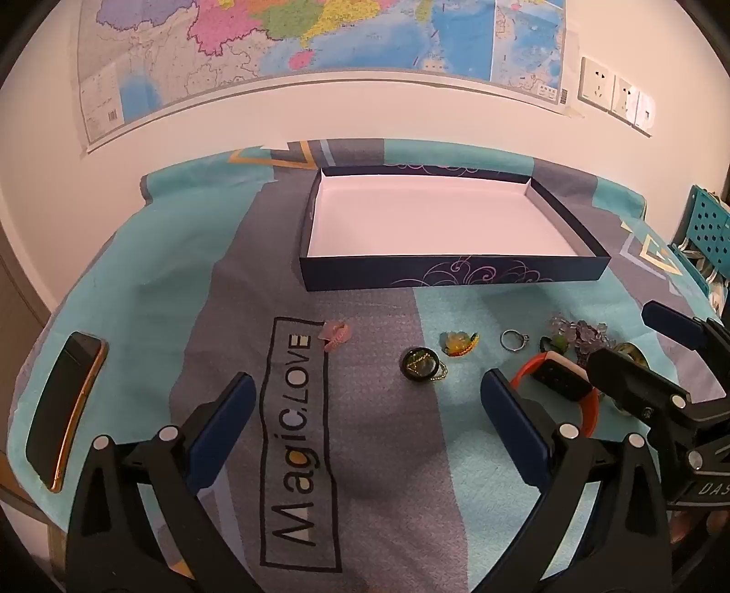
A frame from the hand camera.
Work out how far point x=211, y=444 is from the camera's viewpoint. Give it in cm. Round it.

7 centimetres

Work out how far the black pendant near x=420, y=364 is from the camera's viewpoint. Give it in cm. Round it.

16 centimetres

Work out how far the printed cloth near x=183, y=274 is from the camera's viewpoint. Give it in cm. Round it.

22 centimetres

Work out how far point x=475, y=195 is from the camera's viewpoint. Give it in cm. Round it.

33 centimetres

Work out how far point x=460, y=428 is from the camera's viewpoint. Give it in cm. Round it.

14 centimetres

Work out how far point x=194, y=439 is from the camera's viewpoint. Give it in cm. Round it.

6 centimetres

